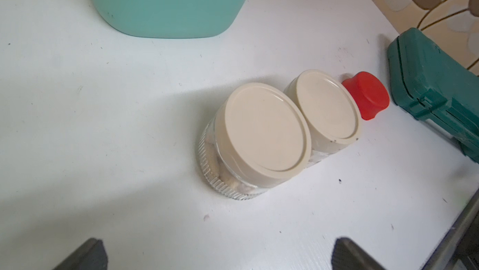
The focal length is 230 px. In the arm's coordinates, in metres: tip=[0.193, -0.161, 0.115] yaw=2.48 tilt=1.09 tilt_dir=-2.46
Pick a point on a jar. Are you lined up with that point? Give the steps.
Jar: pixel (253, 148)
Spot straight below the gripper: (165, 262)
Offset right in the image ≈ 0.042 m
Offset up in the image ≈ 0.065 m
Image right, in the arm's axes = (cos(yaw), sin(yaw)) = (cos(2.48), sin(2.48)) = (-0.789, 0.614)
Image up, in the arm's axes = (-sin(yaw), cos(yaw)) = (-0.614, -0.789)
Move = offset right × image right + offset up × image up = 0.042 × (-0.789, 0.614) + 0.065 × (-0.614, -0.789) = (-0.073, -0.025) m
New position = tip + move = (0.193, -0.161) + (-0.073, -0.025) = (0.120, -0.186) m
Distance to move = √((-0.073)² + (-0.025)²) = 0.077 m
Lined up (within 0.02 m)? 0.077 ≥ 0.02, so no
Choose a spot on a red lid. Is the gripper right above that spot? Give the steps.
Red lid: pixel (364, 86)
Spot straight below the gripper: (165, 262)
Offset right in the image ≈ 0.265 m
Offset up in the image ≈ 0.218 m
Image right, in the arm's axes = (cos(yaw), sin(yaw)) = (cos(2.48), sin(2.48)) = (-0.789, 0.614)
Image up, in the arm's axes = (-sin(yaw), cos(yaw)) = (-0.614, -0.789)
Move = offset right × image right + offset up × image up = 0.265 × (-0.789, 0.614) + 0.218 × (-0.614, -0.789) = (-0.343, -0.009) m
New position = tip + move = (0.193, -0.161) + (-0.343, -0.009) = (-0.150, -0.170) m
Distance to move = √((-0.343)² + (-0.009)²) = 0.343 m
Lined up (within 0.02 m)? 0.343 ≥ 0.02, so no
